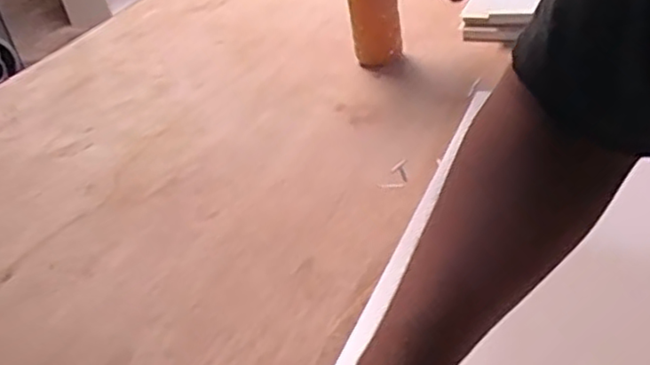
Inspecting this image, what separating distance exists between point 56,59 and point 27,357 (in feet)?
2.708

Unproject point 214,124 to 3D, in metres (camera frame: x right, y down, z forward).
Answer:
(-0.180, -0.095, 1.091)

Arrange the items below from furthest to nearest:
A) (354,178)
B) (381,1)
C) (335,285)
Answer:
(381,1)
(354,178)
(335,285)

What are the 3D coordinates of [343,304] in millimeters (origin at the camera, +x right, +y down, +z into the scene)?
(20, 130, 729)

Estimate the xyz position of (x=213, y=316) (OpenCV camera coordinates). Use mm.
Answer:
(-122, 147, 749)

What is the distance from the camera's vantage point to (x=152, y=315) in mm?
766

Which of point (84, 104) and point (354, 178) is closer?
point (354, 178)

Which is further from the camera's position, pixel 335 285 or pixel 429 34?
pixel 429 34

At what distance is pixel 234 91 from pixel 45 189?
13.94 inches

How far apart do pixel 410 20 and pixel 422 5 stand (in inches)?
2.23

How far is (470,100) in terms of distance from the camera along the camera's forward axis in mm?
1005

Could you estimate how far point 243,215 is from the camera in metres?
0.889

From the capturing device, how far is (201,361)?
0.699 metres

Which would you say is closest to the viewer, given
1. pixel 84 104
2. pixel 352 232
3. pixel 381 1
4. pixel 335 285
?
pixel 335 285

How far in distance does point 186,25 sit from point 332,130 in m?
0.626

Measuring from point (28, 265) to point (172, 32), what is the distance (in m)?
0.737

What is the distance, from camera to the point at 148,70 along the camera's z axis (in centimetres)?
130.3

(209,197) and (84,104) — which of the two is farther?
(84,104)

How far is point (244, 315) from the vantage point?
741 millimetres

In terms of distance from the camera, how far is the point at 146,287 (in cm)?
80.5

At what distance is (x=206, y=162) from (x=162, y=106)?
21.4 centimetres

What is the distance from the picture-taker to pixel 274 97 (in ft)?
3.757

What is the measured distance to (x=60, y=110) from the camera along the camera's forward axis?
3.916 feet
